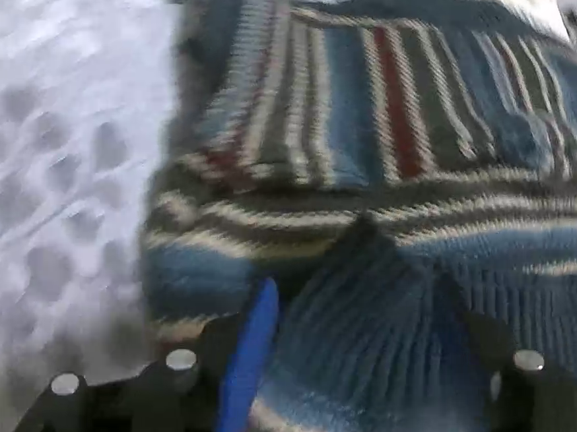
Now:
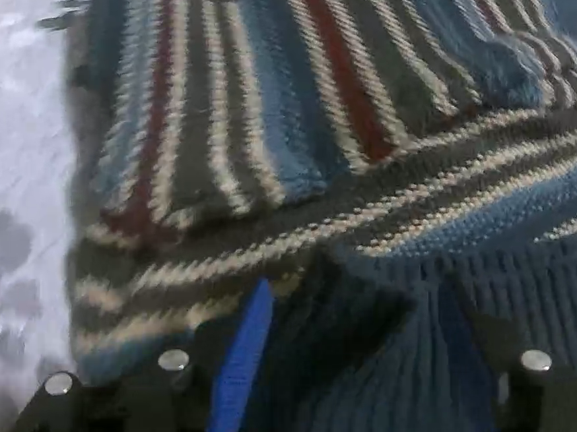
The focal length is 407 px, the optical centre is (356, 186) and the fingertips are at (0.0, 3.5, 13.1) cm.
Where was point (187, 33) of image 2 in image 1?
[283, 43]
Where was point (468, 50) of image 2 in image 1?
[494, 115]
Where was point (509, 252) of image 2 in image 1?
[491, 271]
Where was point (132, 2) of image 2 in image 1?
[246, 4]
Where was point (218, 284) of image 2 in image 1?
[265, 233]
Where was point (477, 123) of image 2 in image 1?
[487, 171]
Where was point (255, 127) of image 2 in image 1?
[320, 128]
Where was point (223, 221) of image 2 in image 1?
[283, 188]
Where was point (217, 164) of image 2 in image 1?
[289, 144]
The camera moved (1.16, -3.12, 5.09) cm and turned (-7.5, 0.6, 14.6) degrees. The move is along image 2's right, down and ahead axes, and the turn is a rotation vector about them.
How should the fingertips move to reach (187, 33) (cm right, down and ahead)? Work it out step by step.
Match in image 1: (283, 43)
Lens distortion: too large to triangulate
Estimated depth ≈ 19.4 cm
Right of the camera ≈ -9.1 cm
Down from the camera ≈ -8.2 cm
Offset = (right, down, depth) - fingertips = (-9.1, -8.2, 19.4) - (0.0, 3.5, 13.1) = (-9.1, -11.7, 6.3) cm
Would closing now pinch that exact spot? no
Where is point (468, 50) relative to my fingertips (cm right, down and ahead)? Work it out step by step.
Match in image 1: (494, 115)
Lens distortion: too large to triangulate
Estimated depth ≈ 22.7 cm
Right of the camera ≈ 6.7 cm
Down from the camera ≈ -8.1 cm
Offset = (right, down, depth) - fingertips = (6.7, -8.1, 22.7) - (0.0, 3.5, 13.1) = (6.7, -11.6, 9.6) cm
Would closing now pinch that exact spot? no
